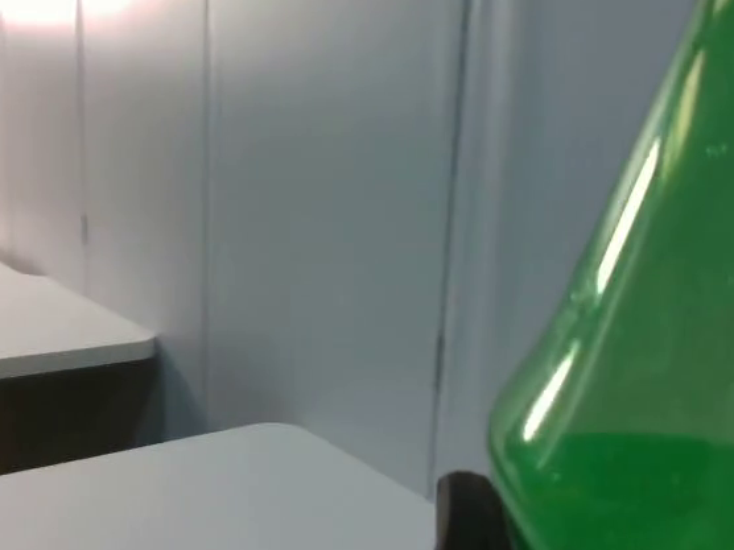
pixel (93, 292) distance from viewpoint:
1.21 metres.
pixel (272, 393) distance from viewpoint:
0.83 metres.
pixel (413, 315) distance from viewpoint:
0.64 metres.
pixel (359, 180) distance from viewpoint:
0.68 metres.
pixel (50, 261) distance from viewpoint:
1.35 metres.
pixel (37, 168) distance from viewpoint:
1.35 metres.
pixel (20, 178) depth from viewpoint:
1.42 metres.
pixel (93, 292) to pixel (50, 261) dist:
0.19 metres.
